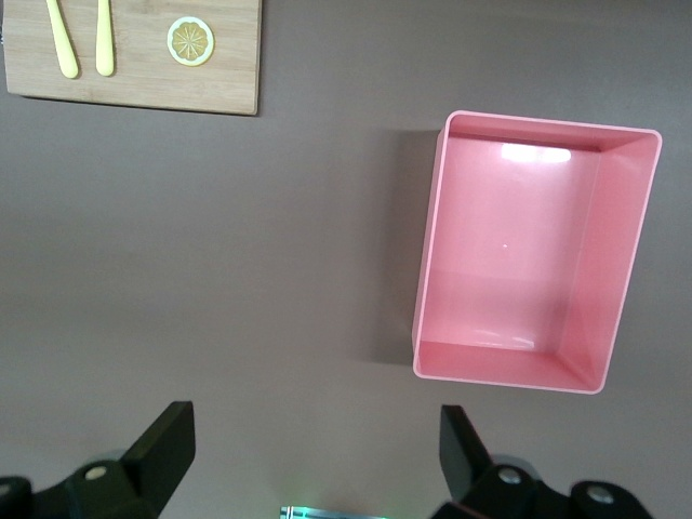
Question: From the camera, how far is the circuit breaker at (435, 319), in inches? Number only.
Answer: Not in the image

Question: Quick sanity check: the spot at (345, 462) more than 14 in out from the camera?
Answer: Yes

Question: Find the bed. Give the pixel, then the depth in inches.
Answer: Not in the image

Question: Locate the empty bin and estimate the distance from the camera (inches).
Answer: (518, 362), 22.6 in

